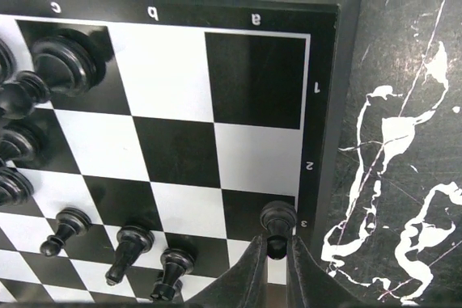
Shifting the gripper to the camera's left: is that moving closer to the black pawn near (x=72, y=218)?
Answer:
Yes.
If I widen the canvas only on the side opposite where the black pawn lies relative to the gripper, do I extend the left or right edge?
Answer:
Right.
